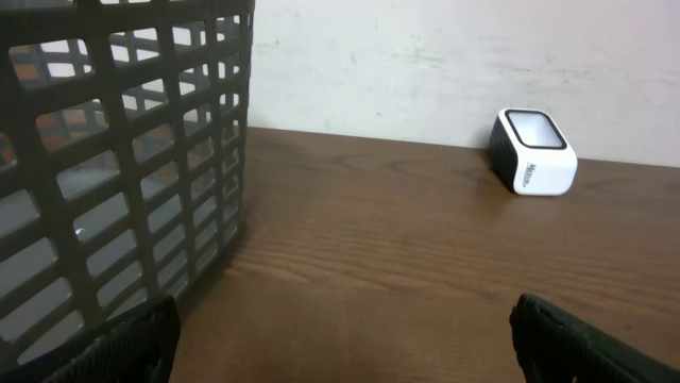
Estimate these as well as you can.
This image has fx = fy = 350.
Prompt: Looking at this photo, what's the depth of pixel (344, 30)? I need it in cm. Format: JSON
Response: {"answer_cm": 50.3}

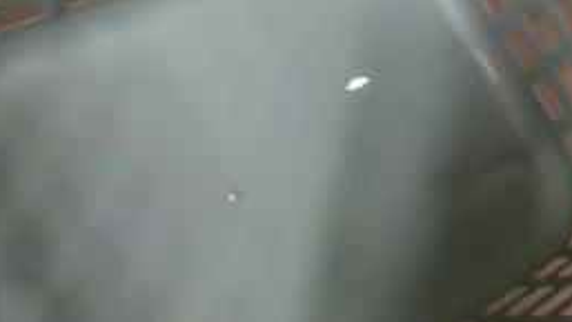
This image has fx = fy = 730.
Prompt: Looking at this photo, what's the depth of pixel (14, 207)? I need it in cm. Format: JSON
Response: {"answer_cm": 34.2}

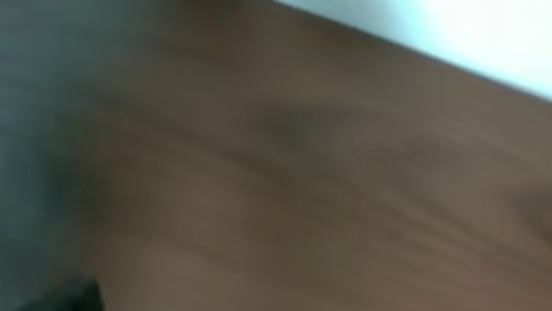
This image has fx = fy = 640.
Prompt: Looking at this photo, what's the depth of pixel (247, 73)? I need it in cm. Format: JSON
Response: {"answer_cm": 48.9}

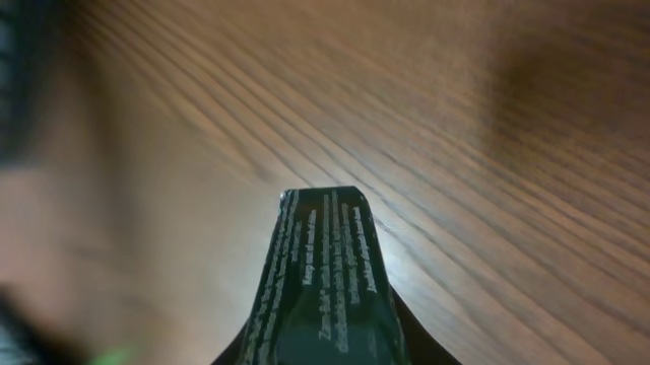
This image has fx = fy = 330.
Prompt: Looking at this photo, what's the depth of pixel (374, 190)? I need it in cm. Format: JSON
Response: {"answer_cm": 21.3}

